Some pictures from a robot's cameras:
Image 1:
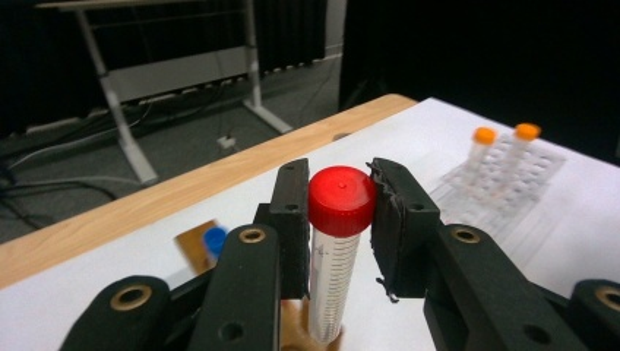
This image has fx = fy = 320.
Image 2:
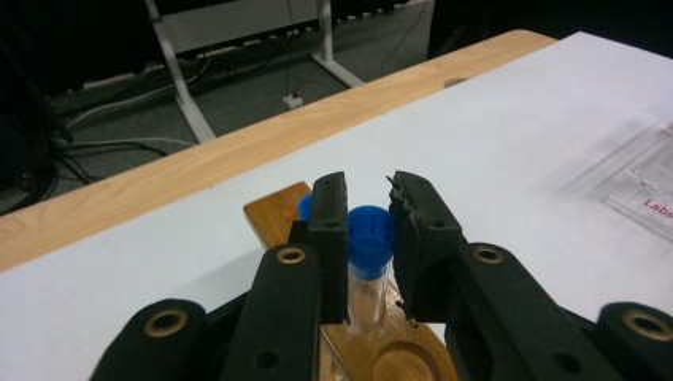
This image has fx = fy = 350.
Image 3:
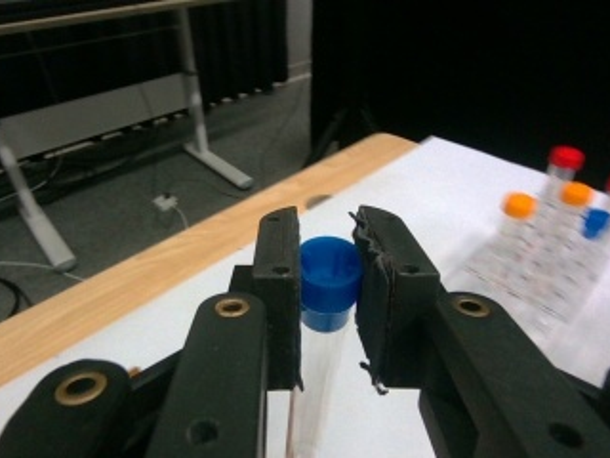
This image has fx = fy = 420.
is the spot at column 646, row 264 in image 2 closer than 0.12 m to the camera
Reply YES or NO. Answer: NO
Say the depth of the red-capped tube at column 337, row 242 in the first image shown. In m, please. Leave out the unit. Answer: 0.09
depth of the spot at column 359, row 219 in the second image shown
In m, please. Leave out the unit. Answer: 0.09
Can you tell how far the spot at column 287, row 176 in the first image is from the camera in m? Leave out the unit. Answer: 0.09
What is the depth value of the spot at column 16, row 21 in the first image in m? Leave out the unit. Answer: 1.46
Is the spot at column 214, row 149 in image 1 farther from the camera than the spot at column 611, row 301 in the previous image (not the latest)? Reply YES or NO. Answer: YES
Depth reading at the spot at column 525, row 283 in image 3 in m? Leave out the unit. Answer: 0.32
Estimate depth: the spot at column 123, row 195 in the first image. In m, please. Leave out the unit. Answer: 1.36
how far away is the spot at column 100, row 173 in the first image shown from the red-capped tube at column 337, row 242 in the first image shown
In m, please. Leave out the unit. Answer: 1.69
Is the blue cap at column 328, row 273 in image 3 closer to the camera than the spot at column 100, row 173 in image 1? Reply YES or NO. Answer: YES
